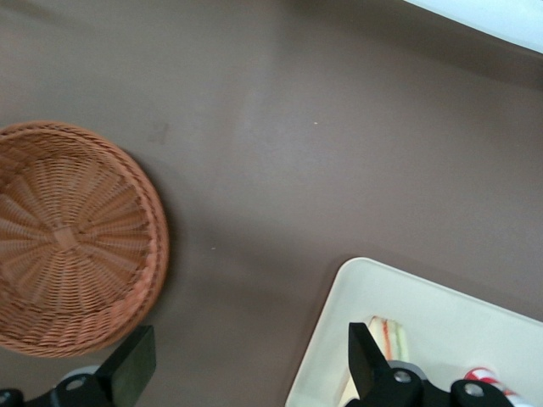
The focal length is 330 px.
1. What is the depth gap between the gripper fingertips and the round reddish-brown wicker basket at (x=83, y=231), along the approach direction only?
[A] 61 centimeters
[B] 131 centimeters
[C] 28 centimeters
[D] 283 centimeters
[C] 28 centimeters
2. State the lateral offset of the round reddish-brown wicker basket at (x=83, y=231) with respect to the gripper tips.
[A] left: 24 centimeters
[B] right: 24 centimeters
[A] left: 24 centimeters
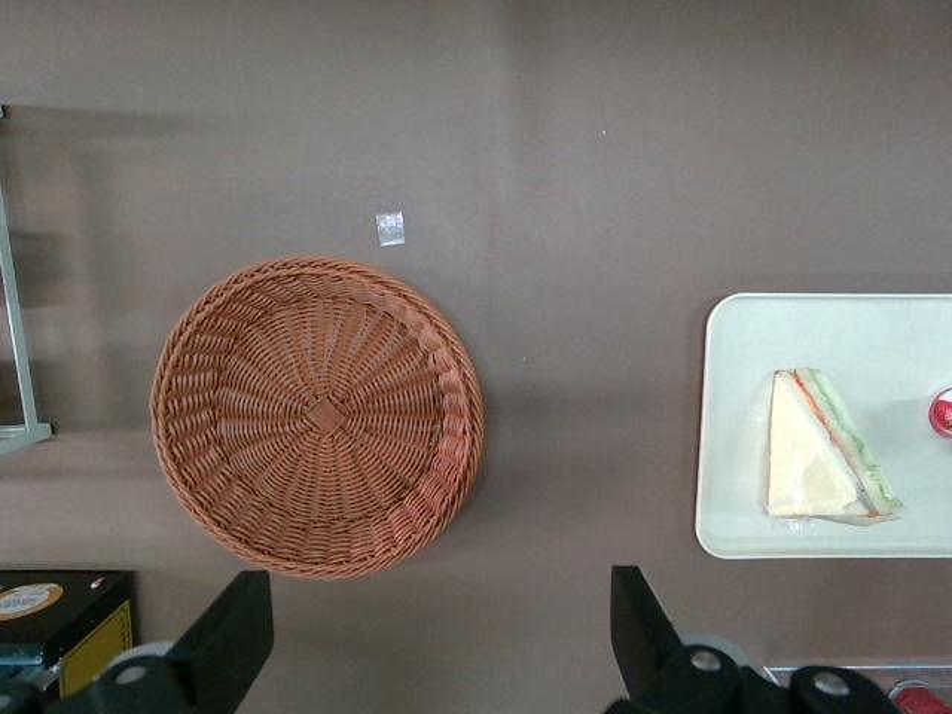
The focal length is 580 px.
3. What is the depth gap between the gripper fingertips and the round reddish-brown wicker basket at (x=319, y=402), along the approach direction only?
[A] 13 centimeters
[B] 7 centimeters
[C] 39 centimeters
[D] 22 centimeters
[C] 39 centimeters
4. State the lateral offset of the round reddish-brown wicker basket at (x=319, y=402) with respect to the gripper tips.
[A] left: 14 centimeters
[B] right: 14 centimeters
[A] left: 14 centimeters
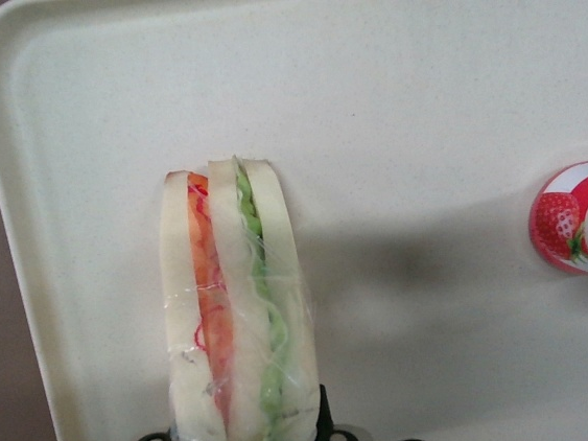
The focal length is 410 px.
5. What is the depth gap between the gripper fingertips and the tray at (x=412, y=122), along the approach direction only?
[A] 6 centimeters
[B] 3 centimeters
[B] 3 centimeters
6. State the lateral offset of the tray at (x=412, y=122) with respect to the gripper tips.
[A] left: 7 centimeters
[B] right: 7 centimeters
[B] right: 7 centimeters
